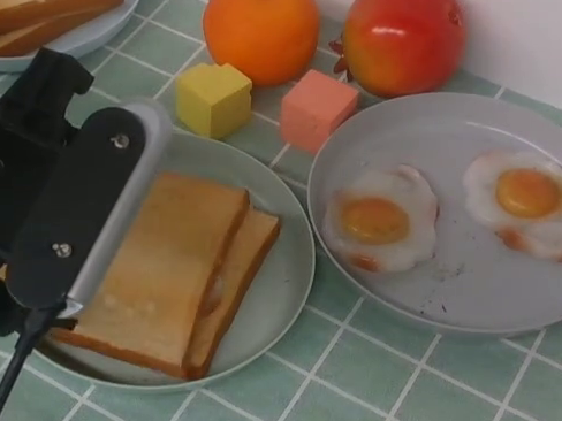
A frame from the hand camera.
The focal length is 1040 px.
Question: Less than 300 millimetres between the lens and point (526, 105)? (yes/no)
Answer: No

Question: Based on this photo, what's the distance between point (12, 50) and point (487, 22)?
Answer: 313 millimetres

Question: How far away does point (438, 229) sit from the point where this was shot?
Answer: 633 millimetres

Question: What distance is point (24, 213) from the camera at?
Answer: 401 millimetres

Question: Distance of point (234, 185) from the lens?
Answer: 642 millimetres

Question: What's the range from the camera to point (487, 22)?
Answer: 697 millimetres

